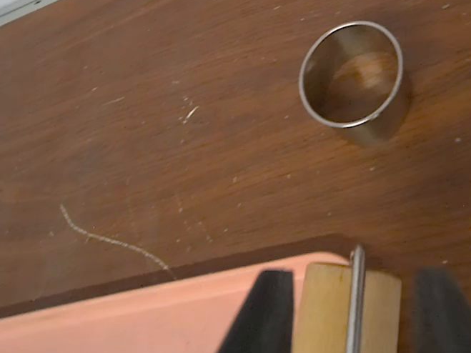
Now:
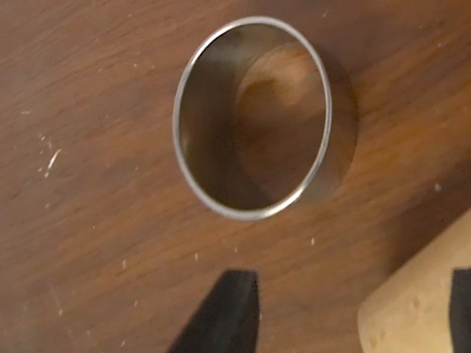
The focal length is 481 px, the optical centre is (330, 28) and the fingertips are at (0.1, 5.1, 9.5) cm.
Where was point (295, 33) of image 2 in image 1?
[387, 33]
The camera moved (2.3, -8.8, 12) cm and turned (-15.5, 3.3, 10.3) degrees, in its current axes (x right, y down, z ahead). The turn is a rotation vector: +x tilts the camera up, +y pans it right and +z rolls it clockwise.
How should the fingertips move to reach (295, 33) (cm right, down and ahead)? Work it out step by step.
Same point in image 1: (387, 33)
Lens distortion: small
With the camera's turn undone = (387, 33) rotated by (15.5, -3.3, -10.3) degrees = (349, -107)
Parallax in y = -107 - 33 = -140 px
Pixels from centre = -107 - 28 = -135 px
Depth = (focal length · move down - pixels from centre · move ahead) / parallax = (481 · (-8.8) - (-135) · 12) / (-140) = (-4232.8 - (-1620)) / (-140) = -2612.8 / (-140) = 18.7 cm
Right of the camera = (x - centre x) · depth / focal length = (295 - 330) · 18.7 / 481 = -1.4 cm
Down from the camera = (y - centre y) · depth / focal length = (33 - 28) · 18.7 / 481 = 0.2 cm
From the fingertips = (right, down, depth) - fingertips = (-1.4, 0.2, 18.7) - (0.1, 5.1, 9.5) = (-1.5, -4.9, 9.2) cm
Between the fingers? no
